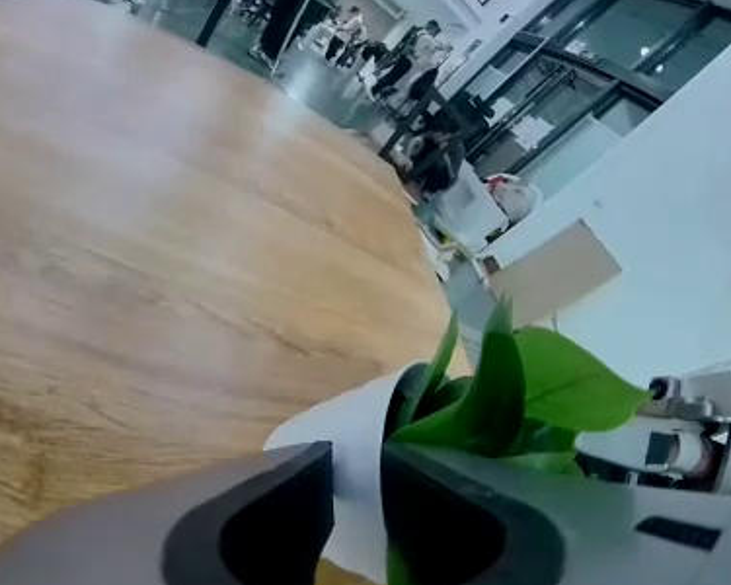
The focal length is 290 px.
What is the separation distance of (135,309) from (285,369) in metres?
0.121

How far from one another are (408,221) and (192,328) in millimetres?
523

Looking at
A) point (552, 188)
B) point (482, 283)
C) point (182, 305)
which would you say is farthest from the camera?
point (552, 188)

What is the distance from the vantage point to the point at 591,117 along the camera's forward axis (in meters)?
2.703

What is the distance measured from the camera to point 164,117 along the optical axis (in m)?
0.300

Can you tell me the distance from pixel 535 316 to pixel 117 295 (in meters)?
2.655

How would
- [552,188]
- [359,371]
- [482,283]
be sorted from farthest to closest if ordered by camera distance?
[552,188] → [482,283] → [359,371]

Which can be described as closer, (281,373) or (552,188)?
(281,373)

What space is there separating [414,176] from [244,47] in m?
2.095

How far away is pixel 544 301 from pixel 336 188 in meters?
2.364

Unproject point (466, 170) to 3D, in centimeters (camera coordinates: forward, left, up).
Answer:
(285.4, -105.1, 126.4)

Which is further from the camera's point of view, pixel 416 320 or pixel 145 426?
pixel 416 320

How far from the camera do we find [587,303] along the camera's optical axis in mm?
2054

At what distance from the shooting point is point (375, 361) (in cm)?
30.4

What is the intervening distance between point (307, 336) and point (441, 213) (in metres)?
2.910

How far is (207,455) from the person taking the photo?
150mm

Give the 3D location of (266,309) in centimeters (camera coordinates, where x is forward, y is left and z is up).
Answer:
(24.9, 8.7, -1.4)

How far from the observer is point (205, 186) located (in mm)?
285

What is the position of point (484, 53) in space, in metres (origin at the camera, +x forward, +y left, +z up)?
(4.066, -2.049, 4.087)

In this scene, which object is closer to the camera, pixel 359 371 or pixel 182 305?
pixel 182 305

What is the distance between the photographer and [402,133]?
223.5 cm

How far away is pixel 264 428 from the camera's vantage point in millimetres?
185

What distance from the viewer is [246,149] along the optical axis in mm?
382
